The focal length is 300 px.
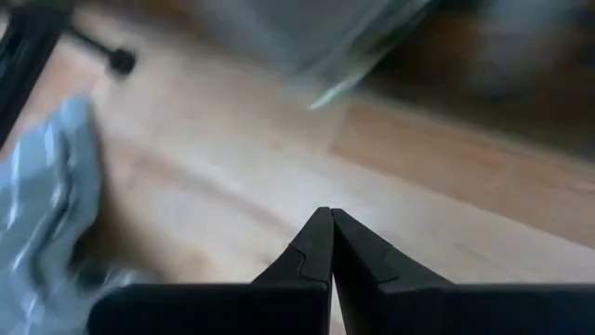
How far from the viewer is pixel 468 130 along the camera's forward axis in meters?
0.15

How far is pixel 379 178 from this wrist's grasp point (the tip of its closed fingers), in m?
0.06

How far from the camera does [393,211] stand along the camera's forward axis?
0.494 feet

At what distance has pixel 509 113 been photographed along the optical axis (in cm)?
14.0

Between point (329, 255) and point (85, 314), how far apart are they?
7.43 inches

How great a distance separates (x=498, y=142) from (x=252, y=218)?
0.14 metres

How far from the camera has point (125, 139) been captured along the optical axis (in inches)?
9.81

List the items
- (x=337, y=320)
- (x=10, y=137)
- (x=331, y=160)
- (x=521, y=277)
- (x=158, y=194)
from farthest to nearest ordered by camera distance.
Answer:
(x=10, y=137) > (x=158, y=194) > (x=331, y=160) > (x=337, y=320) > (x=521, y=277)

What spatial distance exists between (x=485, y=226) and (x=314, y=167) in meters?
0.09

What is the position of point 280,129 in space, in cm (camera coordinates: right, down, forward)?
(-1.4, -2.5, 19.0)

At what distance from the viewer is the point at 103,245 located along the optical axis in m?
0.23

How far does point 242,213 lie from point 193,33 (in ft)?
0.53

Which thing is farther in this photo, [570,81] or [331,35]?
[331,35]

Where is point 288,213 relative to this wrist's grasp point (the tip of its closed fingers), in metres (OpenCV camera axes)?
(-0.019, 0.007, 0.064)

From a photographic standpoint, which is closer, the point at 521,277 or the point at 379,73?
the point at 521,277

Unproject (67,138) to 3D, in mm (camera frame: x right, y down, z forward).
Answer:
(-202, -26, 255)

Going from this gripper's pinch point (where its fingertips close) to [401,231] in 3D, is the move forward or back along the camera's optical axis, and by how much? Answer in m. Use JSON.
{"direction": "forward", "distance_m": 0.038}

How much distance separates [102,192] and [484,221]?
26.9 cm

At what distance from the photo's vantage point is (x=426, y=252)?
14.0 cm

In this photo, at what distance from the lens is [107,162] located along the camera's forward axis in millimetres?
251

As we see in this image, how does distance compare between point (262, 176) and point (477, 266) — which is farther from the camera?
point (262, 176)

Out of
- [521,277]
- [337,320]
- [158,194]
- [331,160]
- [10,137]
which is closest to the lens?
[521,277]

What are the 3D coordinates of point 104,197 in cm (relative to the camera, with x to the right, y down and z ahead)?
(-16.1, 2.3, 24.2)

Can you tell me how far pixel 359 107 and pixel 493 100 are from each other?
6.6 cm

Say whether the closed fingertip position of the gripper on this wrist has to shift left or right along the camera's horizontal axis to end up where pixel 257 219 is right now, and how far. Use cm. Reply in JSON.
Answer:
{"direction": "left", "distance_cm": 3.8}

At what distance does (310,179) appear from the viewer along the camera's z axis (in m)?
0.17

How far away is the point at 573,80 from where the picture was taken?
13.3 cm
